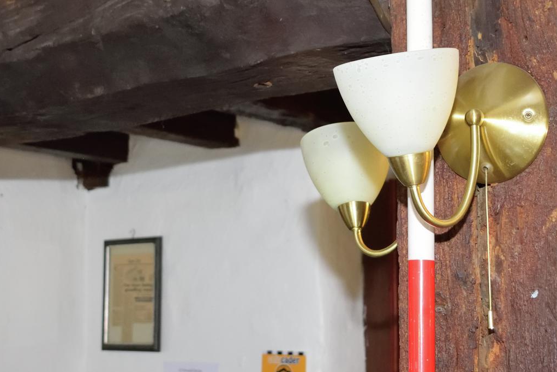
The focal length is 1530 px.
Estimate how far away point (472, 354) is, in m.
1.76
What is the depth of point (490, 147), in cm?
177.0
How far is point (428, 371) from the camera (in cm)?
174.9
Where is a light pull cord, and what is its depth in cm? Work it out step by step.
Position in the image: (489, 250)
Edges: (487, 166), (491, 332)
Apparent size = sqrt((491 - 487)^2 + (332 - 166)^2) = 166 px
Physical size ≈ 19.1 cm
Depth = focal length * physical size / apparent size = 1530 * 19.1 / 166 = 176.0 cm
